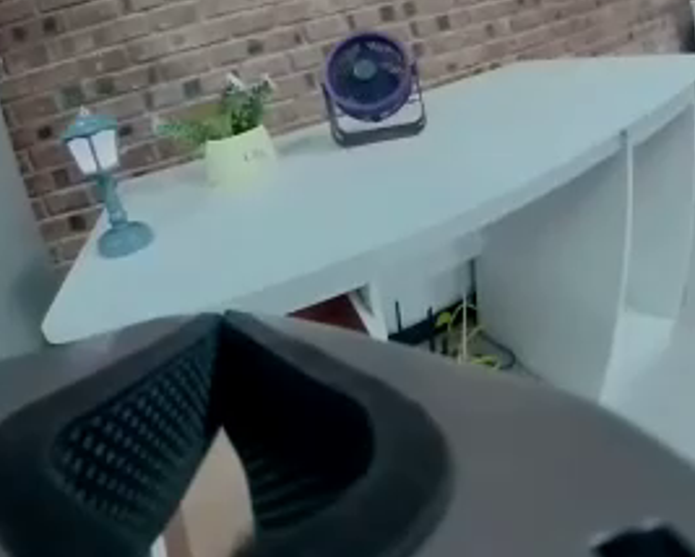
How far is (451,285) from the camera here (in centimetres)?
122.5

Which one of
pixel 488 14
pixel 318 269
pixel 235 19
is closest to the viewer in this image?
pixel 318 269

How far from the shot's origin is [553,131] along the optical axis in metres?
0.558

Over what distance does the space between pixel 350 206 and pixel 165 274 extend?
0.744 feet

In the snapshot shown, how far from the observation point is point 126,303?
354 mm

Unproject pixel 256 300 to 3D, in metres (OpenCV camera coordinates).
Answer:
(-0.080, 0.022, 0.365)

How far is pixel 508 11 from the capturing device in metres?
1.055

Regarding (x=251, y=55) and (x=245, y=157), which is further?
(x=251, y=55)

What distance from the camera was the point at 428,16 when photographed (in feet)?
3.083

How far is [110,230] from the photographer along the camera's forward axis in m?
0.441

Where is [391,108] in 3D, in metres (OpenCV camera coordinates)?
(0.084, -0.270, 0.622)

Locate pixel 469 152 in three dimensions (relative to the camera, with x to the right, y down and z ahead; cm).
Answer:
(18.0, -16.7, 55.9)

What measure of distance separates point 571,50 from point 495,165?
45.01 inches

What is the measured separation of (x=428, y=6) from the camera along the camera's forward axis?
36.49 inches

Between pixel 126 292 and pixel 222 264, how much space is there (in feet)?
0.341

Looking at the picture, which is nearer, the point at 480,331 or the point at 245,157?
the point at 245,157

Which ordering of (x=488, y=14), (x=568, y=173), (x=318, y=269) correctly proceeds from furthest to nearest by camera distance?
(x=488, y=14) → (x=568, y=173) → (x=318, y=269)

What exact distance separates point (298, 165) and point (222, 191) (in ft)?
0.453

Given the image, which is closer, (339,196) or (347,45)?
(339,196)

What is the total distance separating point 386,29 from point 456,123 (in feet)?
1.370

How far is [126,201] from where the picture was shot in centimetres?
64.3

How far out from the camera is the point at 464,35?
1.013 meters

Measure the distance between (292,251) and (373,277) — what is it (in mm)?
120
